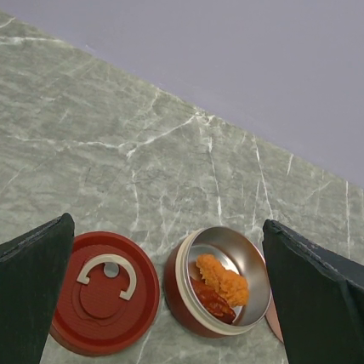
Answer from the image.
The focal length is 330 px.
The food at (220, 282) appears at a camera distance of 36 centimeters.
The side offset from the fingertips to the food at (220, 282) works out to 5 centimeters to the right.
Taken left-right from the claw, the loose round red lid at (105, 292) is located 7 centimeters to the left.
Along the camera's viewing axis, the loose round red lid at (105, 292) is 32 centimeters out.
Ignoring sideways offset, the round tin at (180, 273) is ahead of the fingertips along the gripper's pointing direction by 6 centimeters.
